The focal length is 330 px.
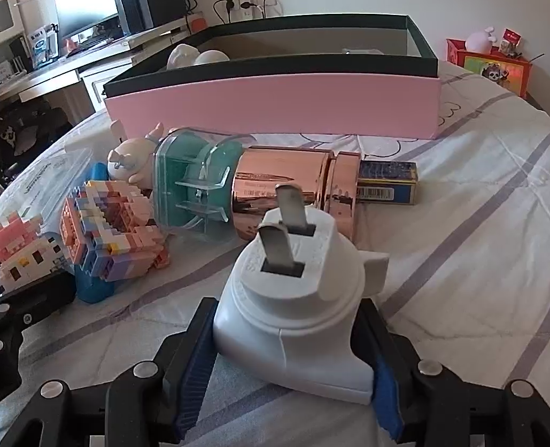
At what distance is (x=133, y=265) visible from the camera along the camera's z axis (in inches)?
5.60

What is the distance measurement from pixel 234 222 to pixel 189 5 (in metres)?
1.60

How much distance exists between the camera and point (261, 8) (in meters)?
1.24

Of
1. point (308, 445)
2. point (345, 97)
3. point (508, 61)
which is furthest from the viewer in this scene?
point (508, 61)

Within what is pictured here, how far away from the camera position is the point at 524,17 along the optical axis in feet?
2.91

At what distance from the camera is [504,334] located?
100mm

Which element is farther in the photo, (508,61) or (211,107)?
(508,61)

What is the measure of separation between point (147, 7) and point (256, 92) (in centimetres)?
121.8

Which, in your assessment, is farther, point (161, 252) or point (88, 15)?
point (88, 15)

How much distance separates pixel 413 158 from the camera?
19.5 centimetres

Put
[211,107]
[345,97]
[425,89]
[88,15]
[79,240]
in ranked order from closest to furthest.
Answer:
1. [79,240]
2. [425,89]
3. [345,97]
4. [211,107]
5. [88,15]

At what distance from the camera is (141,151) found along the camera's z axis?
0.20m

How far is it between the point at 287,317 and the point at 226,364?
4.6 centimetres

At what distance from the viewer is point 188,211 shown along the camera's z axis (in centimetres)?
15.4

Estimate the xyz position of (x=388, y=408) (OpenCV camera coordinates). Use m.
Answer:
(0.028, 0.046, 0.068)

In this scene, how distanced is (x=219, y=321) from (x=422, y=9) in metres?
1.46

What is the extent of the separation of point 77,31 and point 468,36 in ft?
6.34

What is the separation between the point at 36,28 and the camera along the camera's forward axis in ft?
5.04

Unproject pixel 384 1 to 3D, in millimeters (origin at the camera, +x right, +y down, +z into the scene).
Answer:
(443, -918, 1084)

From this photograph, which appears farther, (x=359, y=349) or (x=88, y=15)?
(x=88, y=15)

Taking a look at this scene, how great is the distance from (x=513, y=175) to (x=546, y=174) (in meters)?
0.03

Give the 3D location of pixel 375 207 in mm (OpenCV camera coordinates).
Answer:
(52, -9, 166)

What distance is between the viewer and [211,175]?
14.6 cm
